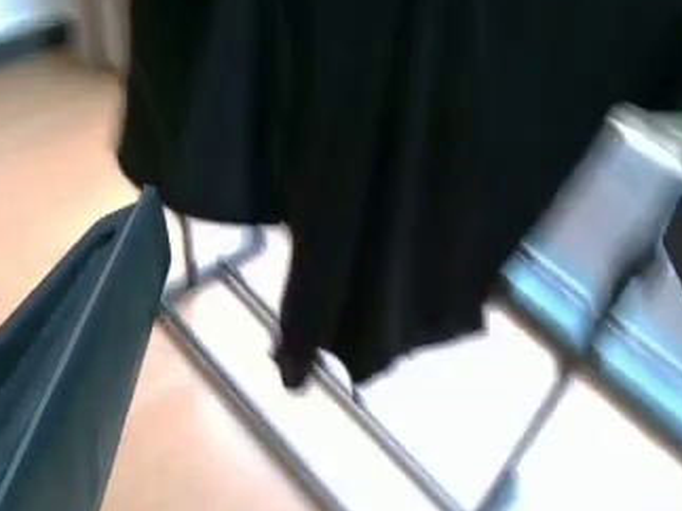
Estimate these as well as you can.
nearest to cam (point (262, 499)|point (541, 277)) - Point (262, 499)
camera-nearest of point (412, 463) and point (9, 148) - Point (412, 463)
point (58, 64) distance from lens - 6 feet
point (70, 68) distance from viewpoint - 6 feet
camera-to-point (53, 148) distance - 5 feet
